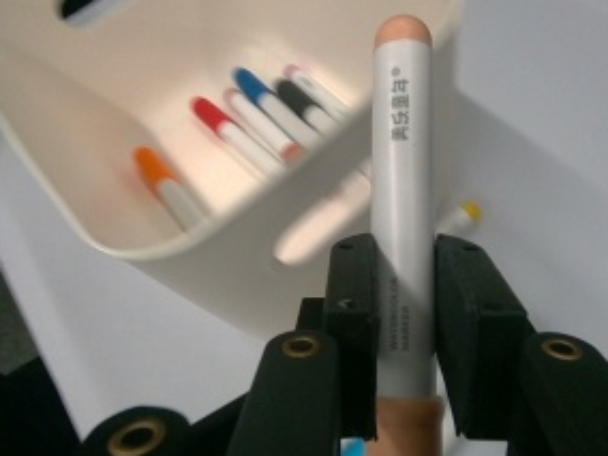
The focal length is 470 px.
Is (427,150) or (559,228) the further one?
(559,228)

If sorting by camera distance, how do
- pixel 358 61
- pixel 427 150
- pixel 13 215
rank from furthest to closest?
pixel 13 215, pixel 358 61, pixel 427 150

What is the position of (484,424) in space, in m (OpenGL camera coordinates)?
(0.030, -0.032, -0.073)

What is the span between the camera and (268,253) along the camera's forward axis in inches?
7.57

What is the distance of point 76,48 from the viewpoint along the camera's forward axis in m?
0.346

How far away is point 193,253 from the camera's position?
0.164 meters

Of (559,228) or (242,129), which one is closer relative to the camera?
(559,228)

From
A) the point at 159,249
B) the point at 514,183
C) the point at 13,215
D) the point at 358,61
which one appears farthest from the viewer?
the point at 13,215

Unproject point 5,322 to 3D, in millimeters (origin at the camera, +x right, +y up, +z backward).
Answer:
(-747, -239, -1256)

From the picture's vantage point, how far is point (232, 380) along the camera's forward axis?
288 mm

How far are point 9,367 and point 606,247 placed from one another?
1.316 m

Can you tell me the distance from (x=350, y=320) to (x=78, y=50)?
348 millimetres

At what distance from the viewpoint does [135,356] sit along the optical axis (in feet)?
1.029

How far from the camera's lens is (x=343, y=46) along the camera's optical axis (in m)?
0.321

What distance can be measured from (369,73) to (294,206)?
17.3cm

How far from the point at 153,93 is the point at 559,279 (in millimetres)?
335

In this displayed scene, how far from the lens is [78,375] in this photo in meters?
0.319

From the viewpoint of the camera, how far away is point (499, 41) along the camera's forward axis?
35.0 cm

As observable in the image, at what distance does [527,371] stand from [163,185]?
12.53 inches

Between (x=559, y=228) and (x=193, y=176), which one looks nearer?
(x=559, y=228)

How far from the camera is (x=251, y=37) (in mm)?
400

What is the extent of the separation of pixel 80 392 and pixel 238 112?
0.730 feet

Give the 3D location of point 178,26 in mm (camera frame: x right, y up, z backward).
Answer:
(-95, 156, -376)
